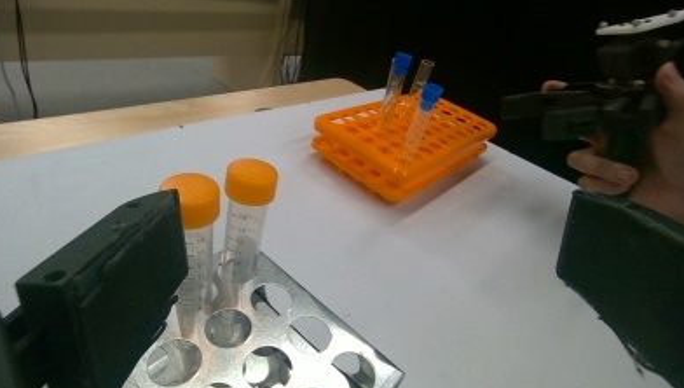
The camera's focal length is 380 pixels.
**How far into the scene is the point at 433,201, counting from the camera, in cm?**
about 41.6 cm

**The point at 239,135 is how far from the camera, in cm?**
about 43.3 cm

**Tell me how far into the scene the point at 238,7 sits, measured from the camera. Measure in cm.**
about 162.0 cm

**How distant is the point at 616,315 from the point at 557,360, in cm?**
about 24.4 cm

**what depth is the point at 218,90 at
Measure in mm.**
about 2126 mm

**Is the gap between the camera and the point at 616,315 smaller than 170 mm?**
yes

